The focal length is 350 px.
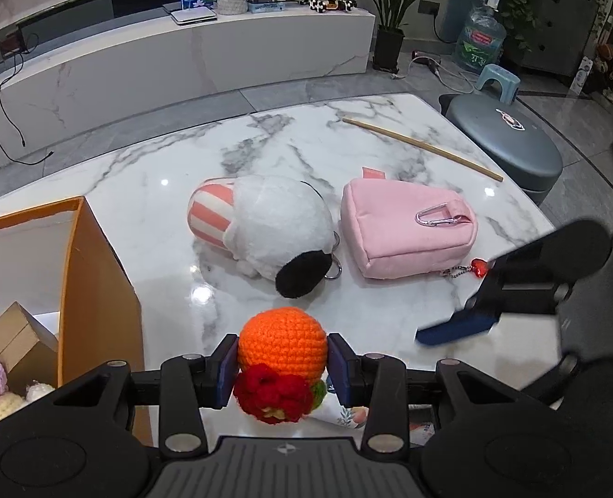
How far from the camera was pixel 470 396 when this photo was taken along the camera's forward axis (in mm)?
85

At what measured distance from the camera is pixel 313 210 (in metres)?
0.244

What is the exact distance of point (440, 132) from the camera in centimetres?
45.6

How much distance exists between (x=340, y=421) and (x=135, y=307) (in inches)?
6.71

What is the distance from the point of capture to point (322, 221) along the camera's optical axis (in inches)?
9.70

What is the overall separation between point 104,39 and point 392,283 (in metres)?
1.299

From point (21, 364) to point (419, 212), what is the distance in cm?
31.9

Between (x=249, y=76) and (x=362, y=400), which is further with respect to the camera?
(x=249, y=76)

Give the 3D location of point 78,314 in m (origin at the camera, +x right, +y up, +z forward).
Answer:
(-0.104, -0.030, 0.132)

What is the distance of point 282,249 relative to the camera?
230 millimetres

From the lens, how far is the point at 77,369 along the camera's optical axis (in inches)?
4.60

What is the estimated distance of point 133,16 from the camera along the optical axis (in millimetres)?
1038

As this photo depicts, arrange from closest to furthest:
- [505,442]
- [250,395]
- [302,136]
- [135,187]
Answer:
[505,442] → [250,395] → [135,187] → [302,136]

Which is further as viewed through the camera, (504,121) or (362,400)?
(504,121)

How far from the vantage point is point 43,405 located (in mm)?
57

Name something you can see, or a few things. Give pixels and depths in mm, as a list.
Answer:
- orange box (98, 284): 165 mm
- small cardboard carton (13, 344): 152 mm

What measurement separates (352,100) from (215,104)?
0.880 m

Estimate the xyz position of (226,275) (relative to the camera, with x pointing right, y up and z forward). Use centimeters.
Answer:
(-6.6, -2.2, 27.7)
